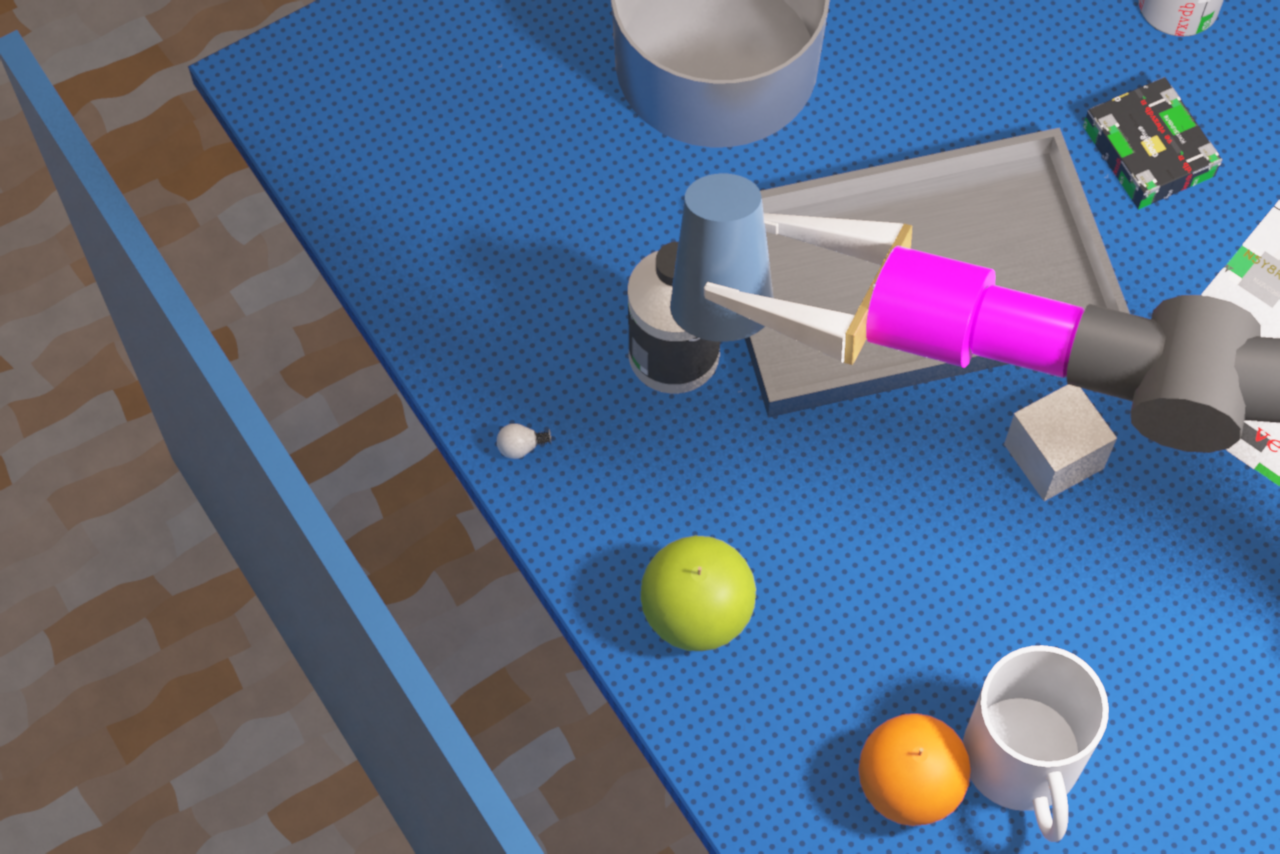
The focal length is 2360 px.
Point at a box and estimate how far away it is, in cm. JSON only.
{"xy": [1152, 143], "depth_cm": 185.2}
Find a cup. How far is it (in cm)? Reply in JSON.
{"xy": [720, 256], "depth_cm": 142.2}
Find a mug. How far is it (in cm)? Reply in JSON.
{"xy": [1037, 725], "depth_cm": 167.1}
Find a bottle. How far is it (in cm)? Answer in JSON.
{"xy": [657, 333], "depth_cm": 170.5}
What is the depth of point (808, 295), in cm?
182.0
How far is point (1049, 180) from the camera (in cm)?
186.5
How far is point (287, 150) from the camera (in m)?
1.880
